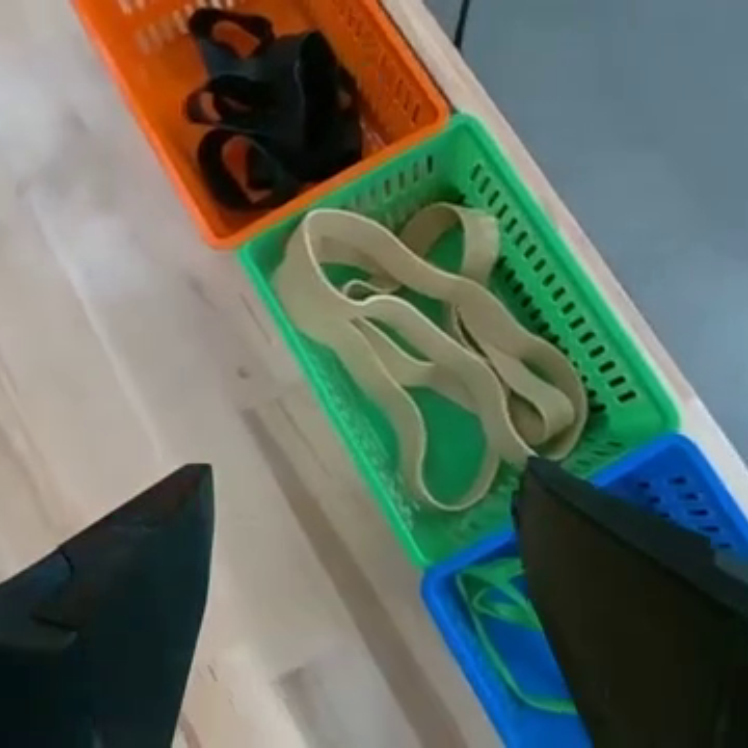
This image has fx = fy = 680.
**How far should the hand move laterally to line up with the blue basket located at 665,478?**
right 12.9 cm

**Distance of the green basket located at 453,169 from the gripper fingertips?**
22.6 cm

**What's the fingertip-to-target distance if the target is the orange basket located at 158,48?**
31.5 cm

